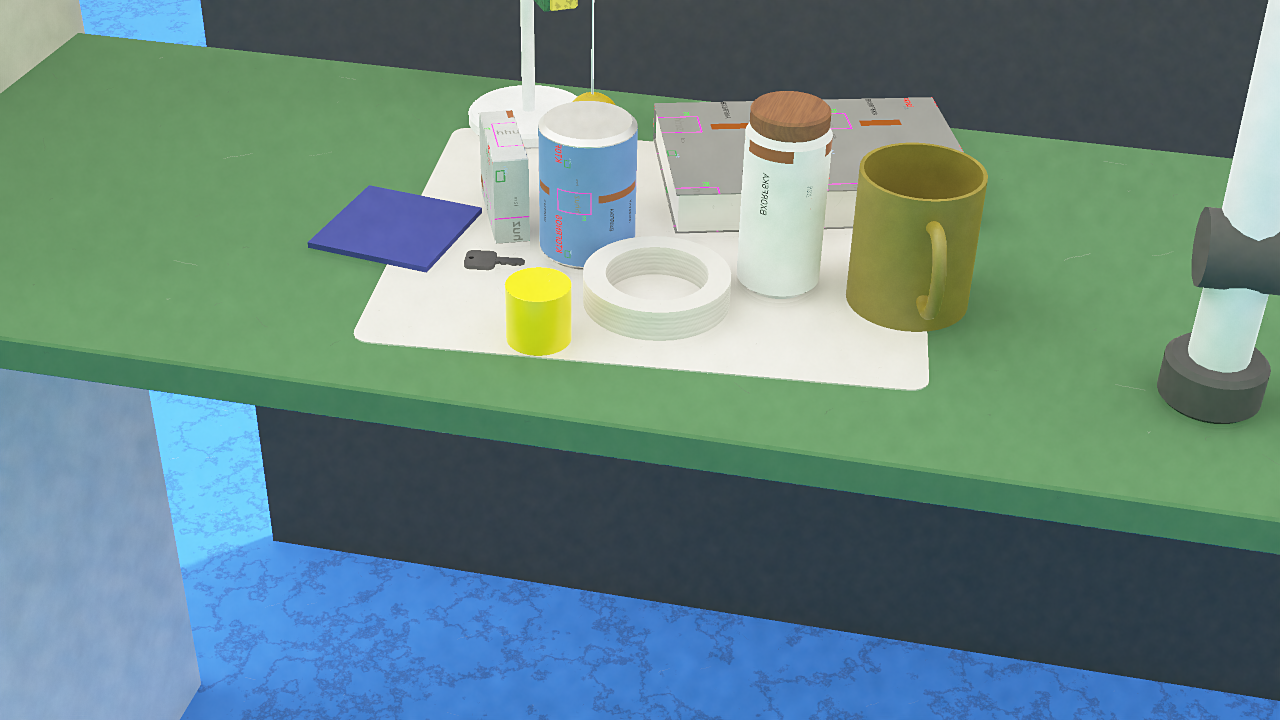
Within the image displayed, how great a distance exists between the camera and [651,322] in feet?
3.795

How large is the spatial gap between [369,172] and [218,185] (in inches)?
4.88

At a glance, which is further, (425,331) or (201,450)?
(201,450)

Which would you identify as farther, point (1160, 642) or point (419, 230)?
point (1160, 642)

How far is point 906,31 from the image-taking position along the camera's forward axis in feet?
5.716

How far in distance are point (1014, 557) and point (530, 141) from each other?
39.44 inches

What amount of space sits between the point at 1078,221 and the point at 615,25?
0.667 metres

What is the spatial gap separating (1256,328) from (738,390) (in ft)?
1.128

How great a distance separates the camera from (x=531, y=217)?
4.303 feet

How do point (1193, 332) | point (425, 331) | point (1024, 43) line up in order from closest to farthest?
1. point (1193, 332)
2. point (425, 331)
3. point (1024, 43)

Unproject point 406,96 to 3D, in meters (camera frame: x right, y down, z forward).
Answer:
(-0.215, -0.242, 1.498)

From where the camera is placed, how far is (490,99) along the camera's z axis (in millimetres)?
1461

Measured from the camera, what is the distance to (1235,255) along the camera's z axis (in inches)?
40.72

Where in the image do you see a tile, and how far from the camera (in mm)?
(396, 228), 1282 mm

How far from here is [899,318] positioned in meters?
1.178

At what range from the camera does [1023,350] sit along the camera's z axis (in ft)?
3.831

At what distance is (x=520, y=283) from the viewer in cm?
114.0

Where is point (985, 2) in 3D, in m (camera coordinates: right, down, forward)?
(0.362, -0.374, 1.707)
